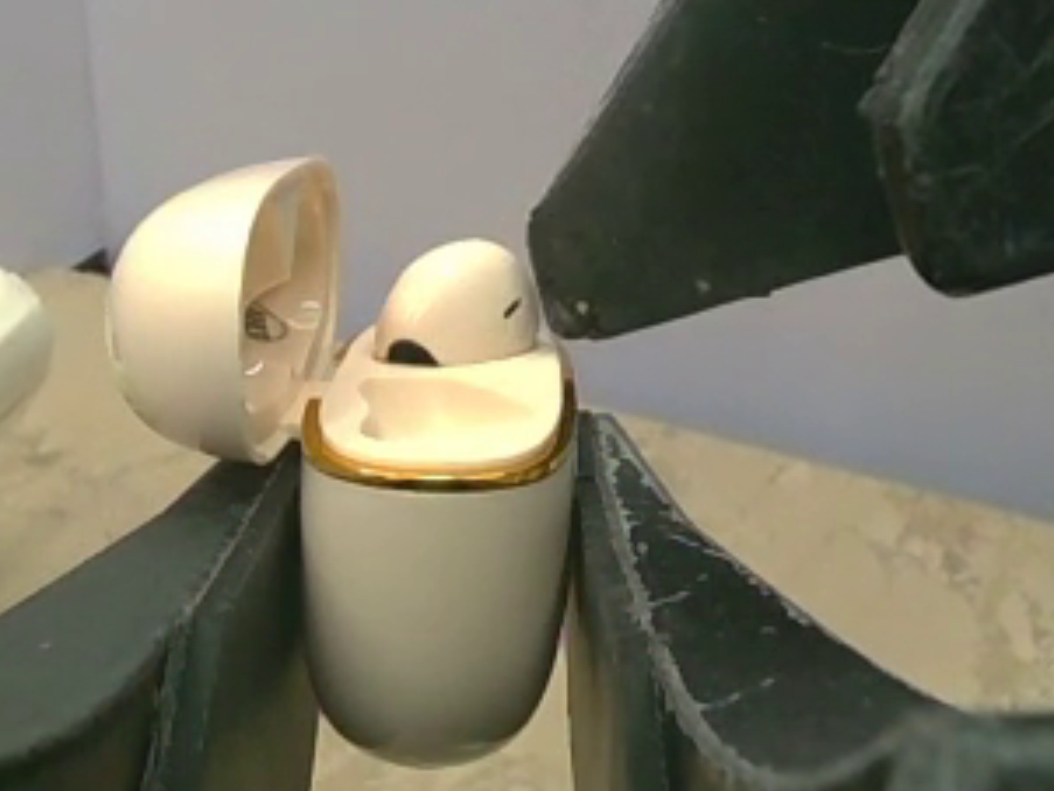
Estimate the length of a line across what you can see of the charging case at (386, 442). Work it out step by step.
True size ~ 4.9 cm
Opposite edges: (217, 177), (543, 688)
Size in the image = sqrt((543 - 217)**2 + (688 - 177)**2) = 606 px
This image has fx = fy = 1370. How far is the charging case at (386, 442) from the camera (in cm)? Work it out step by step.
Distance = focal length * true size / size in the image = 1370 * 4.9 / 606 = 11.1 cm
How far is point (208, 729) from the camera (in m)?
0.079
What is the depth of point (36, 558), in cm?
61.1
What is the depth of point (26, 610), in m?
0.090
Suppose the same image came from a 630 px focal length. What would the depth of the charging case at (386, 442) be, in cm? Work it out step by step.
Distance = focal length * true size / size in the image = 630 * 4.9 / 606 = 5.1 cm
